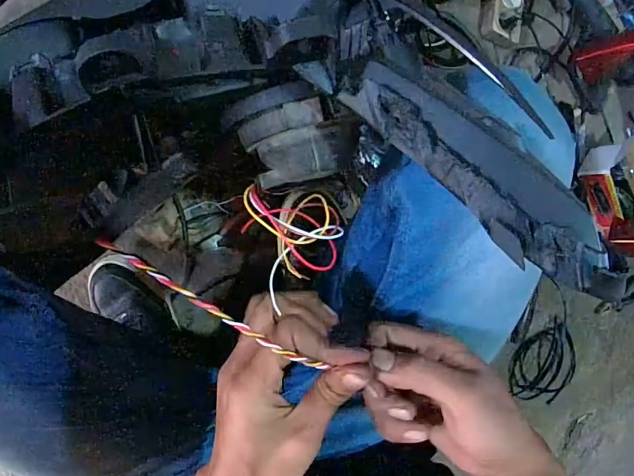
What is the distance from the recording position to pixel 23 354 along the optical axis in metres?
0.260

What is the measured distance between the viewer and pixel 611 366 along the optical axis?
88.4 cm

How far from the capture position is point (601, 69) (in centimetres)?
73.5

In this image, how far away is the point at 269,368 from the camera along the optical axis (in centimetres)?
25.5

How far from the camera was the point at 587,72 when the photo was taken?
71.5cm

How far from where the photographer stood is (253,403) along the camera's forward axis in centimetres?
24.8

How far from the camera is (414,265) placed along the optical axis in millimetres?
304

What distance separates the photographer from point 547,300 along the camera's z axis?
0.793 m

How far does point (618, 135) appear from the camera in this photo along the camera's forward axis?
778mm
